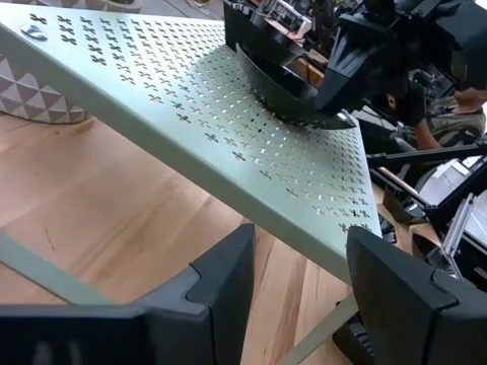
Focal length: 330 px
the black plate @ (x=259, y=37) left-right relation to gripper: left
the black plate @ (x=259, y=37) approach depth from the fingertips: 8 in
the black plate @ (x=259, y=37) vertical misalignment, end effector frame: up 3 in
